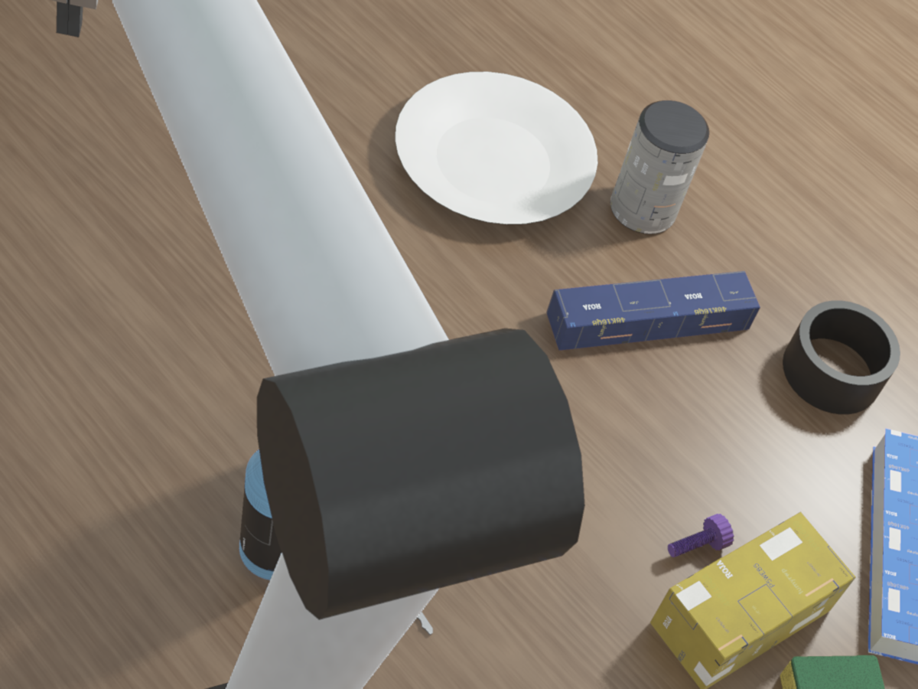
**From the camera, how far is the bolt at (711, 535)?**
approx. 1.29 m

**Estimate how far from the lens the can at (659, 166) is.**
approx. 1.43 m

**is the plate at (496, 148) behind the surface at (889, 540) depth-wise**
yes

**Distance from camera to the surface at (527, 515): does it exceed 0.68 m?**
no

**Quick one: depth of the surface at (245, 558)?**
approx. 1.22 m

